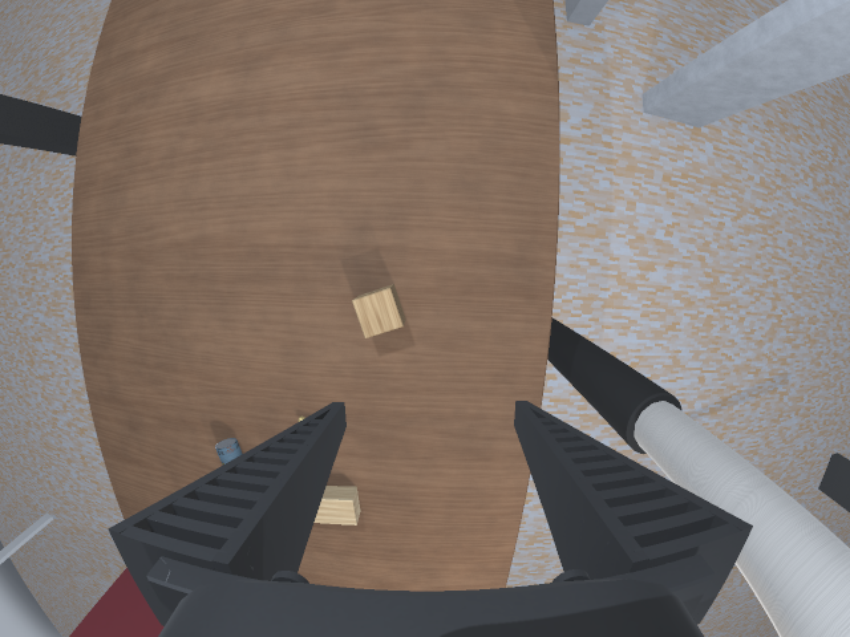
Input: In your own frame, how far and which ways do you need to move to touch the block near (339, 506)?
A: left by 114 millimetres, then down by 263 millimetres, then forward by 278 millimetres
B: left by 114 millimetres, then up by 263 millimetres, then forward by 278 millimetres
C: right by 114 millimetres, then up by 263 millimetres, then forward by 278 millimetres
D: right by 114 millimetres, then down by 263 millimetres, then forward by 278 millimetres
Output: A
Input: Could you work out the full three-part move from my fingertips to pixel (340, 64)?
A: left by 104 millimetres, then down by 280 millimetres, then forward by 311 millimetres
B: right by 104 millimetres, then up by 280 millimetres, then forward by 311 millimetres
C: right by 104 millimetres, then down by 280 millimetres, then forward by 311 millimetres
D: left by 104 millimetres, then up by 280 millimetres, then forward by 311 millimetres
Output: D
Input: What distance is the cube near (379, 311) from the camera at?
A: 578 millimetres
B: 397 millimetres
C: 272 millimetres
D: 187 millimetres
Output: B
